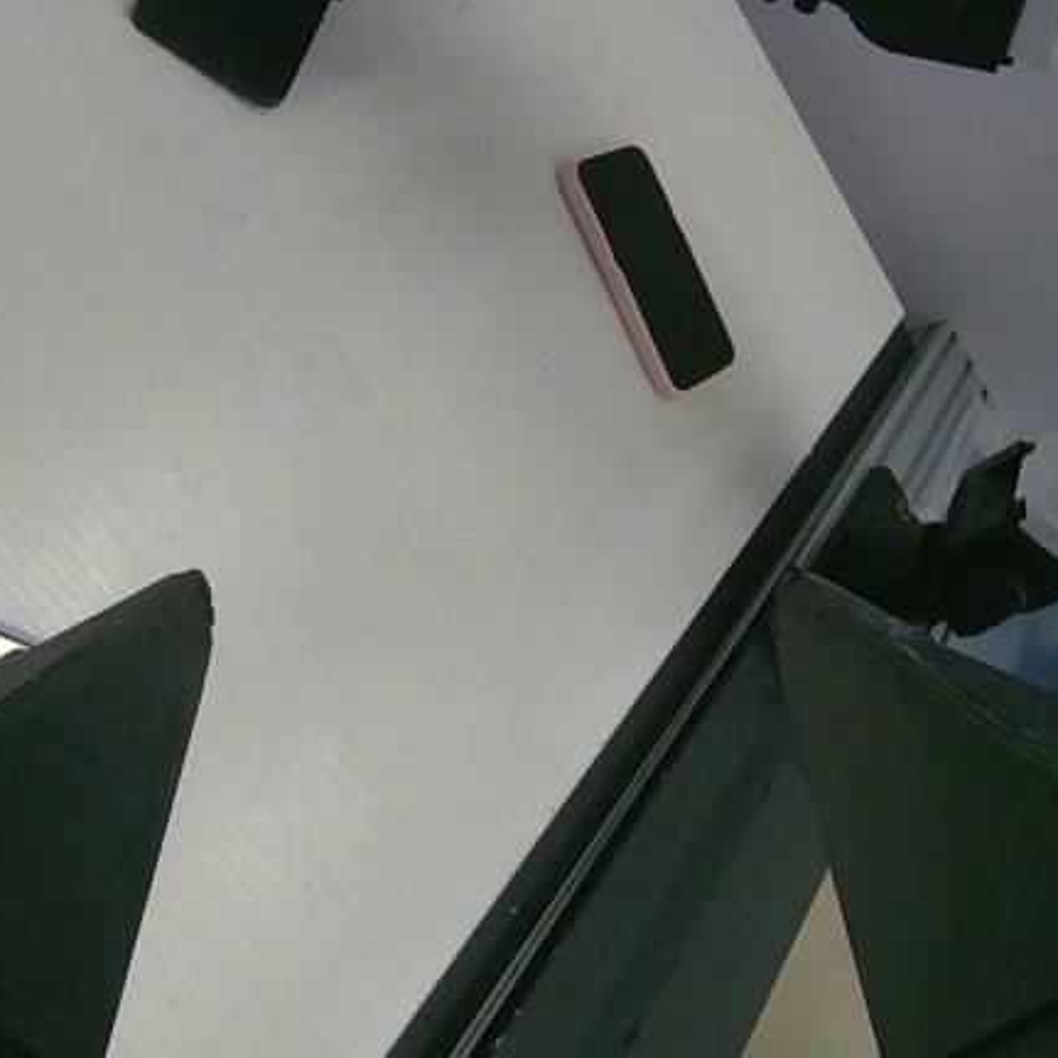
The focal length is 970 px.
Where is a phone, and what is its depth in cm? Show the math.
Pixel: (612, 192)
Opposite edges: (597, 156), (701, 381)
Apparent size = sqrt((701 - 597)^2 + (381 - 156)^2) = 248 px
Real size: about 14.4 cm
Distance from the camera = focal length * real size / apparent size = 970 * 14.4 / 248 = 56.3 cm
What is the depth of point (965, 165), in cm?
73.8
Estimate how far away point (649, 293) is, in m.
0.558
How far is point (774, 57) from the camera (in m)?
0.769
